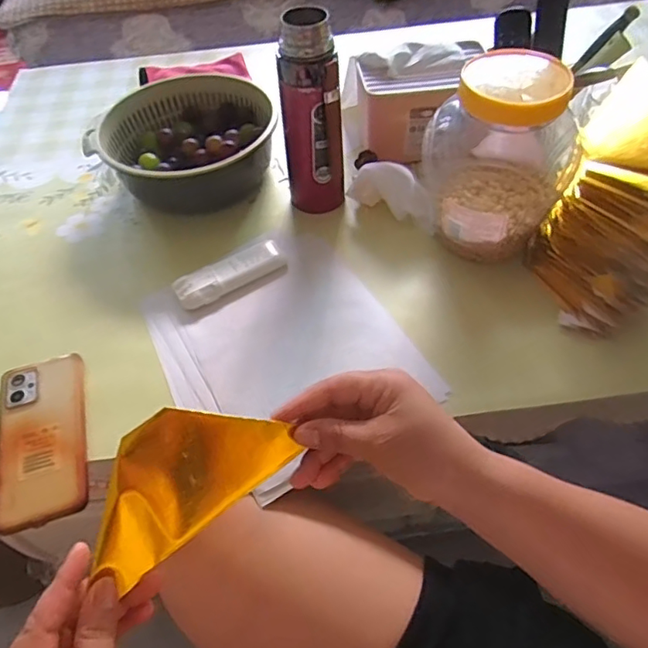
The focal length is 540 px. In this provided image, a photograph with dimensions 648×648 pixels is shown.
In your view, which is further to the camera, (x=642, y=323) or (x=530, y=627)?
(x=642, y=323)

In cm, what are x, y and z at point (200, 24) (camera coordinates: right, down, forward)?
(-29.9, -72.5, 130.5)

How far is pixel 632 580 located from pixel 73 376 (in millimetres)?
484

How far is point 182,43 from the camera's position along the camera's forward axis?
133.9cm

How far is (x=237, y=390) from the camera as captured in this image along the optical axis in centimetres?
51.2

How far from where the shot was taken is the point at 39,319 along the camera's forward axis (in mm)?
603

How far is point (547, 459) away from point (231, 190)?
1.747 ft

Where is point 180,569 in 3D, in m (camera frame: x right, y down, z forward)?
(-0.116, 0.199, 0.436)

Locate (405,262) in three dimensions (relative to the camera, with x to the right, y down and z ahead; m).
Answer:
(0.092, -0.069, 0.607)

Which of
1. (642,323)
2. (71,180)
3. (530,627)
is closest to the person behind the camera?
(530,627)

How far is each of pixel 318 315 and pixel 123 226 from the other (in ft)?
0.95

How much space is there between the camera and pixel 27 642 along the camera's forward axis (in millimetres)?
285

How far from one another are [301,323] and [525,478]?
0.934 feet

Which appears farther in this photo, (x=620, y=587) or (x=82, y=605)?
(x=620, y=587)

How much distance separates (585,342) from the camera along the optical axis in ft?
1.71

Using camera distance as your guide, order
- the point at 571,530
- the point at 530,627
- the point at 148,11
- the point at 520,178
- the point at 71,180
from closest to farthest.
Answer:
1. the point at 571,530
2. the point at 530,627
3. the point at 520,178
4. the point at 71,180
5. the point at 148,11

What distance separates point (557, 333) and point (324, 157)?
0.32 m

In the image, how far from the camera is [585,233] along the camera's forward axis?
20.87 inches

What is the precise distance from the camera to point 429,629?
0.44 meters

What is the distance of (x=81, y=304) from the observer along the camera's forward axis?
615mm

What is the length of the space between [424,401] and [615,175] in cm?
31.3

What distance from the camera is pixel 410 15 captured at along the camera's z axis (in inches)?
53.23
